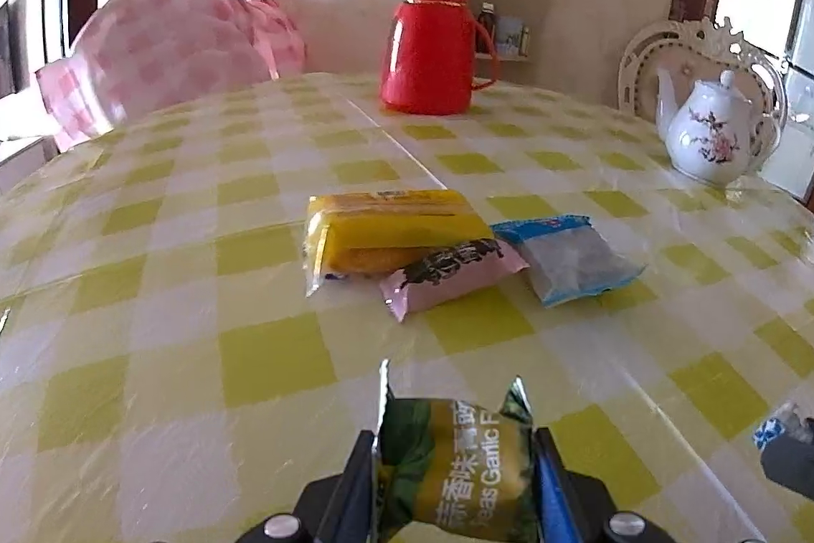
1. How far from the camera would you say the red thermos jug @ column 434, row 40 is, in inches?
Looks like 20.0 inches.
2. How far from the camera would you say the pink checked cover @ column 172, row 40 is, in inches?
Looks like 29.4 inches.
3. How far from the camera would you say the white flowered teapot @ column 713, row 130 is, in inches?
Looks like 18.3 inches.
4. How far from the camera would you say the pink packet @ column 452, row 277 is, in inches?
Looks like 9.6 inches.
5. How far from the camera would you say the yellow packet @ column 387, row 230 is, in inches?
Looks like 9.6 inches.
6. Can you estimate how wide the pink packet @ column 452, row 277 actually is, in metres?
The pink packet @ column 452, row 277: about 0.029 metres.
